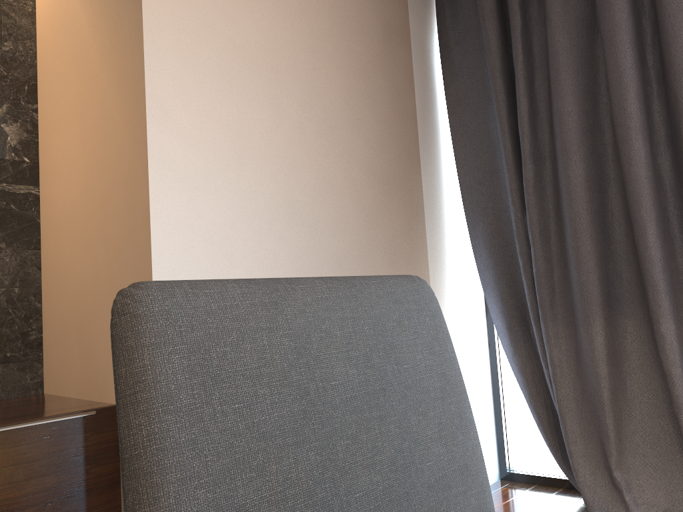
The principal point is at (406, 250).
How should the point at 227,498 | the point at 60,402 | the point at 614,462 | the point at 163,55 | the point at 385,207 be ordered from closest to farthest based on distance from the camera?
the point at 227,498
the point at 163,55
the point at 60,402
the point at 614,462
the point at 385,207

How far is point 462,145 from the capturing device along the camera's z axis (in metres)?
2.95

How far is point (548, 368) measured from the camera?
258cm

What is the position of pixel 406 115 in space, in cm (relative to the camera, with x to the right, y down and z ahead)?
(0, -62, 270)

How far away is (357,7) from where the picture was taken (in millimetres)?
2511

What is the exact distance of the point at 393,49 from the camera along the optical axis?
2686 mm

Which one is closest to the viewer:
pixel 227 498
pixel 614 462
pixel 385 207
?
pixel 227 498

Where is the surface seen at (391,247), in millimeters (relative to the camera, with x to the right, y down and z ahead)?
(-61, -14, 2509)

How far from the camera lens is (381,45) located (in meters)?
2.62

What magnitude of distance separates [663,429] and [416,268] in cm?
118

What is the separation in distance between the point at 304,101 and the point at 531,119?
1.06 meters

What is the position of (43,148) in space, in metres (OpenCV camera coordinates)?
(-1.42, -0.40, 2.30)

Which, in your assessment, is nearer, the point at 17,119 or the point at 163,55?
the point at 163,55

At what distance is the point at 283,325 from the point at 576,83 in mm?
2310

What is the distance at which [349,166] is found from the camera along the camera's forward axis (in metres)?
2.35

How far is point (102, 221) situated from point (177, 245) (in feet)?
1.21

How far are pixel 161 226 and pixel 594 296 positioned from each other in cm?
163

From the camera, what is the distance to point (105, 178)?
1881 millimetres

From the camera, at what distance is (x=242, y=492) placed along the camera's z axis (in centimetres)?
44

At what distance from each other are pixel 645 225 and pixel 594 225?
225mm

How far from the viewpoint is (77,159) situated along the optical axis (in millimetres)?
2052

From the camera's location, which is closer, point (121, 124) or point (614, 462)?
point (121, 124)

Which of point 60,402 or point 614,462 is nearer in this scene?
point 60,402
